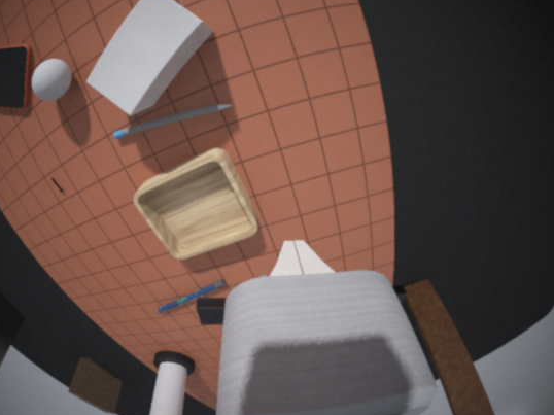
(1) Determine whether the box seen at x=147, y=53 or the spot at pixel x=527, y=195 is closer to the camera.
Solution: box seen at x=147, y=53
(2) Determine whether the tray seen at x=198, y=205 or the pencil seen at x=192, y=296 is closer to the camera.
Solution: tray
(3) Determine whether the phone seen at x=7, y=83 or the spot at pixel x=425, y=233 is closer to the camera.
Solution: phone seen at x=7, y=83
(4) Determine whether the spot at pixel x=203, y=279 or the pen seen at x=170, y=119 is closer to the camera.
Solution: pen seen at x=170, y=119
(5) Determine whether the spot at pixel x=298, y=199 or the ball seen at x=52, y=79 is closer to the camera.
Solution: ball seen at x=52, y=79
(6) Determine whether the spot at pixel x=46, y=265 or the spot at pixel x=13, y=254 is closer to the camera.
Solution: spot at pixel x=46, y=265
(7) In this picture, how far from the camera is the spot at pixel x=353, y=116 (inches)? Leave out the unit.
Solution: 9.3
